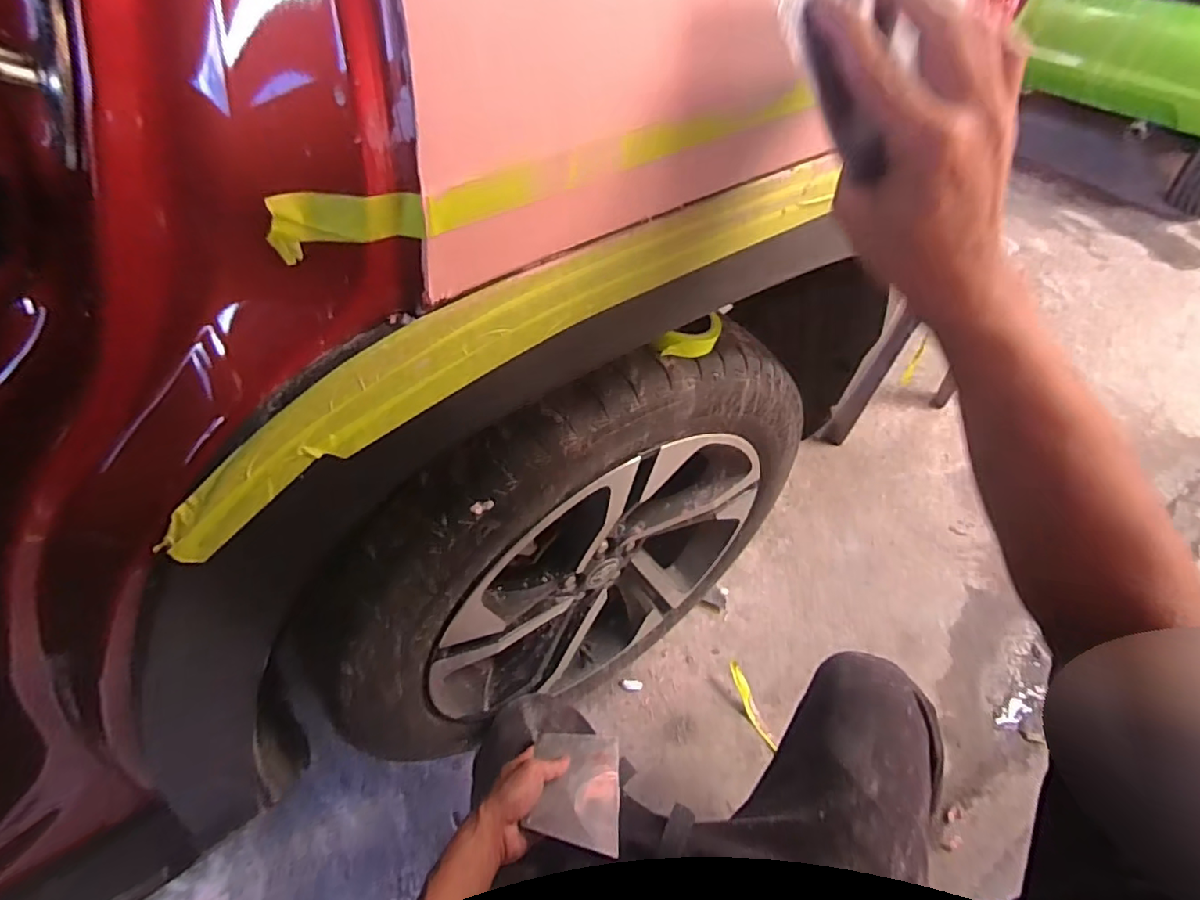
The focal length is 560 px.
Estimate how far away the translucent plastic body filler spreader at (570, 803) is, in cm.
61.8
